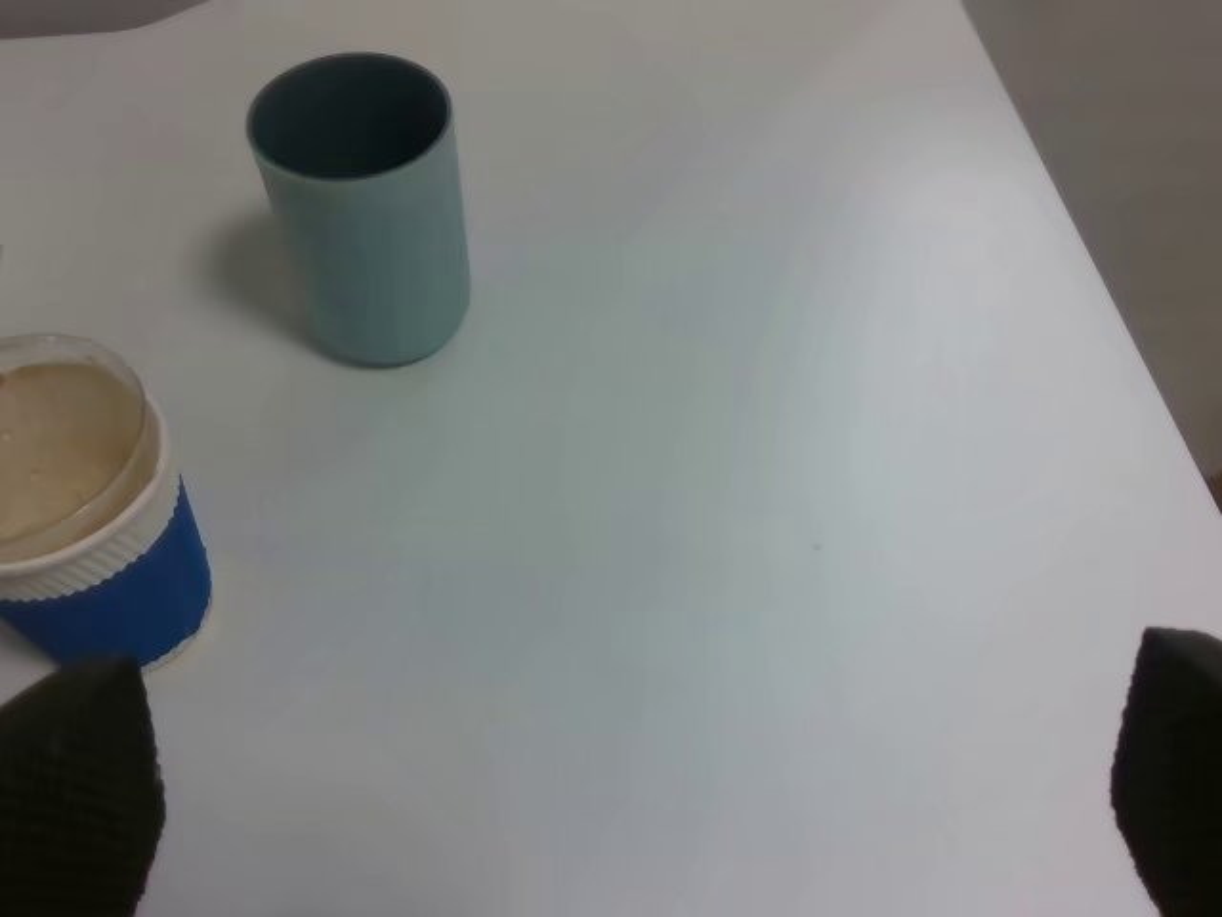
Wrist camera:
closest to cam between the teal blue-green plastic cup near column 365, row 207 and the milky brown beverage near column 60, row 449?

the milky brown beverage

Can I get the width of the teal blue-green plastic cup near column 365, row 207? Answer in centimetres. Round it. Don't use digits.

six centimetres

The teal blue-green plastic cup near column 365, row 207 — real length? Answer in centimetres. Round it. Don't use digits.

eleven centimetres

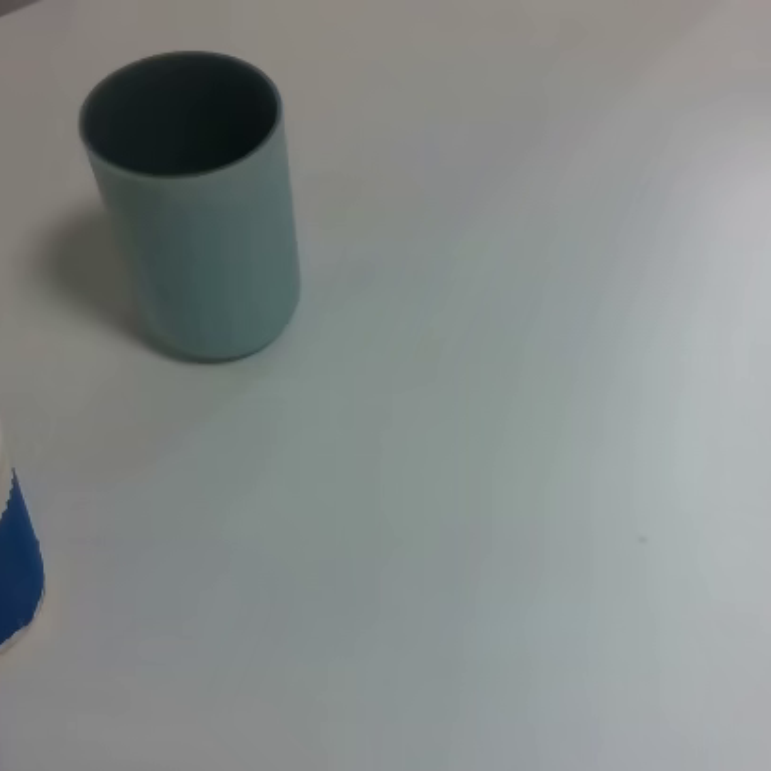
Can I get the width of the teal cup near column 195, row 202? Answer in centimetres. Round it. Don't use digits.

six centimetres

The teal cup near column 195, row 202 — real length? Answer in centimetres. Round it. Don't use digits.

eleven centimetres

